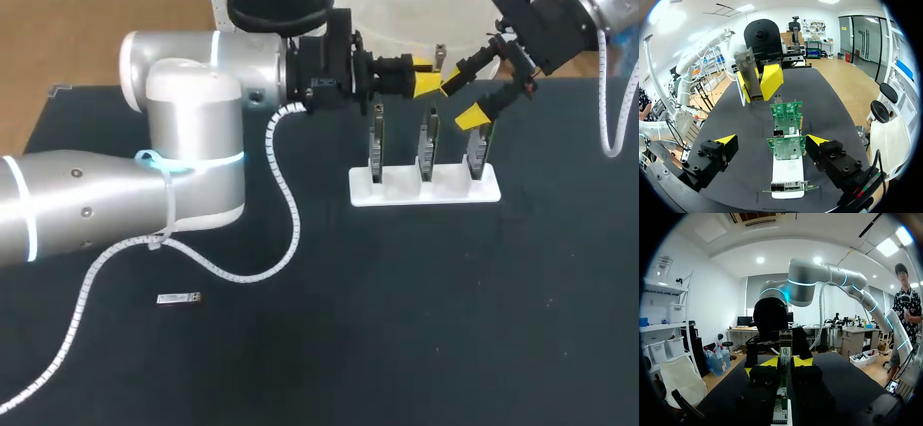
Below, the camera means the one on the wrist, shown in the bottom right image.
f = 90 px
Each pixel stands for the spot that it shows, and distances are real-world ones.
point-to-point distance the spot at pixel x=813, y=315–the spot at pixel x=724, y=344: 2.68 m.
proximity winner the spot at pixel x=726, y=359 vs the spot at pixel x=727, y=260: The spot at pixel x=726, y=359.
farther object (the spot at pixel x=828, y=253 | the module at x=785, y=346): The spot at pixel x=828, y=253.
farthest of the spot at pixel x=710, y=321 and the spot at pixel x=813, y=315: The spot at pixel x=813, y=315.
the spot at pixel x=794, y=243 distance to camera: 1.43 m.
